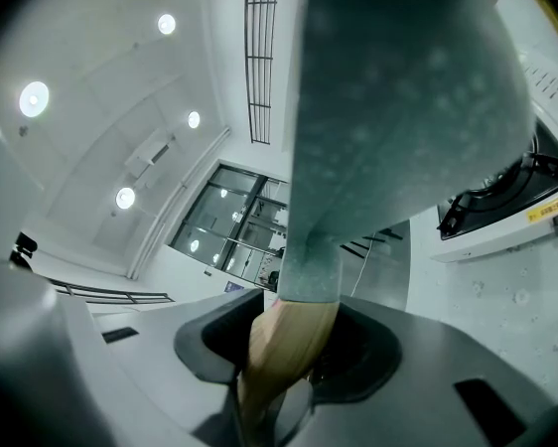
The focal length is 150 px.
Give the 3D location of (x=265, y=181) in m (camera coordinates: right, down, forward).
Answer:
(-0.465, -1.429, 4.973)

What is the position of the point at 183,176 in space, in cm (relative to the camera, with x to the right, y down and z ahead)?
(-304.8, -146.1, 423.8)

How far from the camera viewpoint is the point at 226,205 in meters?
4.716

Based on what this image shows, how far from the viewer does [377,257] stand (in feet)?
5.229

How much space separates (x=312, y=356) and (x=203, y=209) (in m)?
5.206

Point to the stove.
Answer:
(509, 189)

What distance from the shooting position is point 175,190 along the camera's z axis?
393.5cm

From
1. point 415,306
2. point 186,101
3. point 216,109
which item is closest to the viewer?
point 415,306

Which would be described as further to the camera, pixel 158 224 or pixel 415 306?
pixel 158 224

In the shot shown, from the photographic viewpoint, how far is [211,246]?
4.219 metres

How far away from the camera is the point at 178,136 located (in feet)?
12.330

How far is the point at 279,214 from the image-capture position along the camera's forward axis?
182.50 inches

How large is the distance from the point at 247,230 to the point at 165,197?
2.715 metres

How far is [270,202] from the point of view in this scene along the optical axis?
4739 mm

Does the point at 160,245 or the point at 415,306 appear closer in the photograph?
the point at 415,306

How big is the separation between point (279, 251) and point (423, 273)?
3.951 meters

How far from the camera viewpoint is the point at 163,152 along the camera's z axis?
9.749 ft

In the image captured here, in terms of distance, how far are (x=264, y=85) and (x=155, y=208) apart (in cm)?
451.3
